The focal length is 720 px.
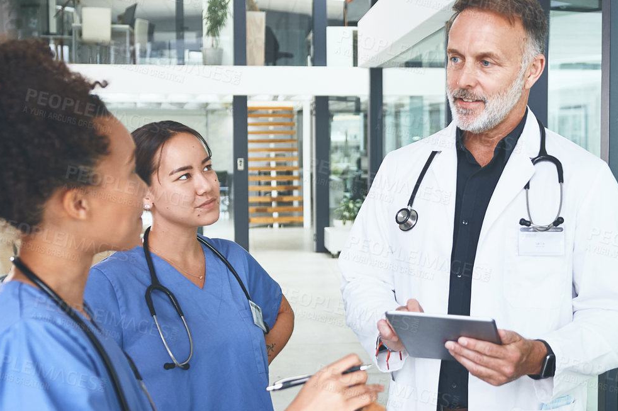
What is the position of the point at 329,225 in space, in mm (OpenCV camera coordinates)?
(346, 315, 11689)

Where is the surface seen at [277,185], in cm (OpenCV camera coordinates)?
(-56, -36, 1318)

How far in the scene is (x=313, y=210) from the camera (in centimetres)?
1286

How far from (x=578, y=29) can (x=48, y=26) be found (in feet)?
30.3

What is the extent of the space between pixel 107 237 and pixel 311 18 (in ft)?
33.6

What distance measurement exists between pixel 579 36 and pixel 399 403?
6.49 feet

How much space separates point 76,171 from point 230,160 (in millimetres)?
10954

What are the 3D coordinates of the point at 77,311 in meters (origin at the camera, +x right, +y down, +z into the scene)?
(-0.36, 0.16, 1.17)

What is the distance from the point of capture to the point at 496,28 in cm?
195

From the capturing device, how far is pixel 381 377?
17.5ft

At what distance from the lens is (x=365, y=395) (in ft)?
3.72

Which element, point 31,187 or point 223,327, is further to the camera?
point 223,327

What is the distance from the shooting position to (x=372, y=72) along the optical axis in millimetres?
8614

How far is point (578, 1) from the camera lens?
3096 millimetres

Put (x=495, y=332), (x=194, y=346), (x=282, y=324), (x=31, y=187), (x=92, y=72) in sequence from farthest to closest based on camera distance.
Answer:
1. (x=92, y=72)
2. (x=282, y=324)
3. (x=194, y=346)
4. (x=495, y=332)
5. (x=31, y=187)

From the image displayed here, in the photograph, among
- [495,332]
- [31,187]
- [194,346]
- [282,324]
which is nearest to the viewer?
[31,187]

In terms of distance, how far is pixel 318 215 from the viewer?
1181 cm

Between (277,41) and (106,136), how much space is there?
9.94 metres

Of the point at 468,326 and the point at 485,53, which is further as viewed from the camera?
the point at 485,53

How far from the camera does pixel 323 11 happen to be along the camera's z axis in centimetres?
1092

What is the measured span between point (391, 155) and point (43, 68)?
4.07 ft

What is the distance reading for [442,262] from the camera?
1899mm

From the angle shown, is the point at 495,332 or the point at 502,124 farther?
the point at 502,124
